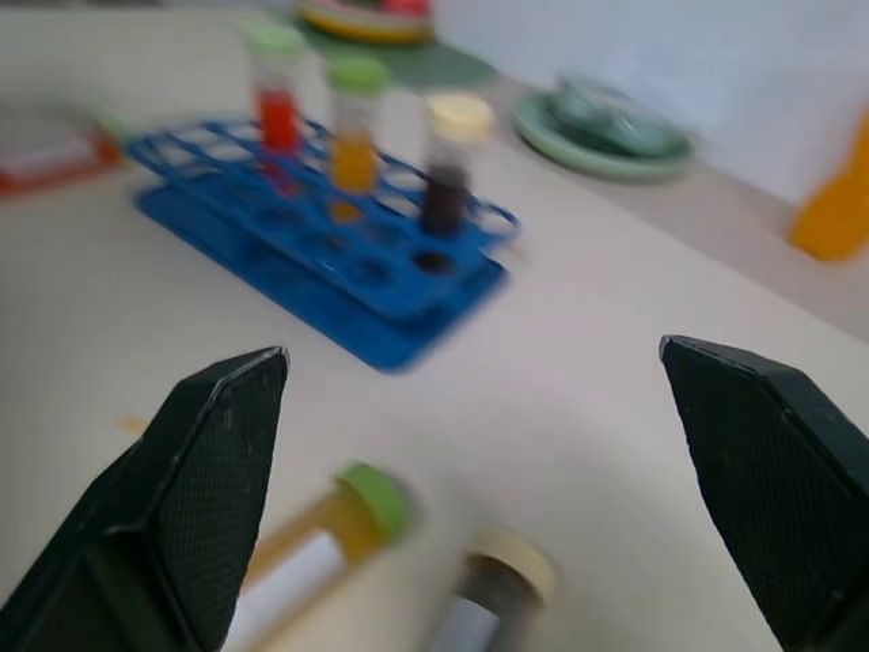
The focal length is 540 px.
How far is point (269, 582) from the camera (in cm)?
18.7
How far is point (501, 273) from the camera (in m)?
0.376
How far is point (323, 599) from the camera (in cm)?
20.2
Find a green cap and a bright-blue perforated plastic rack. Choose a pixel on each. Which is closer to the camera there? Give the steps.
Green cap: pixel (372, 485), depth ≈ 21.2 cm
Bright-blue perforated plastic rack: pixel (378, 284), depth ≈ 29.5 cm
Depths: 21.2 < 29.5
Closer: green cap
